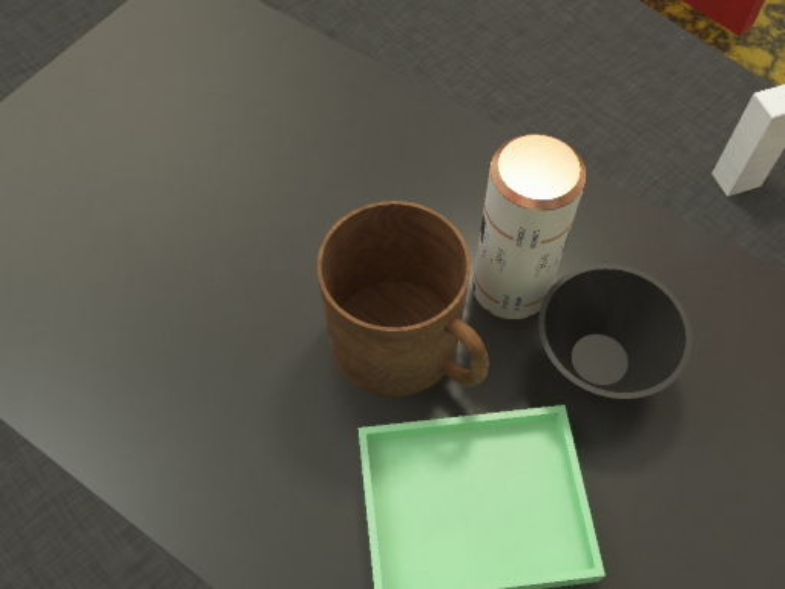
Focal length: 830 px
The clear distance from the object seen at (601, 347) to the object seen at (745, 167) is 5.0 in.
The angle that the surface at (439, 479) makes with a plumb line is 90°.
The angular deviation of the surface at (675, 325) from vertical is 27°.
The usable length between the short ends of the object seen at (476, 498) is 4.7 in.
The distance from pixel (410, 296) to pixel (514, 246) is 4.1 in.
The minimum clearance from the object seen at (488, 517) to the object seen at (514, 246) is 2.7 in.
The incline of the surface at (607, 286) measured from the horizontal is 62°.
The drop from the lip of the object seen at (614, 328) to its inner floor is 1.7 in.
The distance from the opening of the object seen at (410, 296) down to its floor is 3.5 in.
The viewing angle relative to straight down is 30°.
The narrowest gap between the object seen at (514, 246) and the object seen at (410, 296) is 0.7 in.
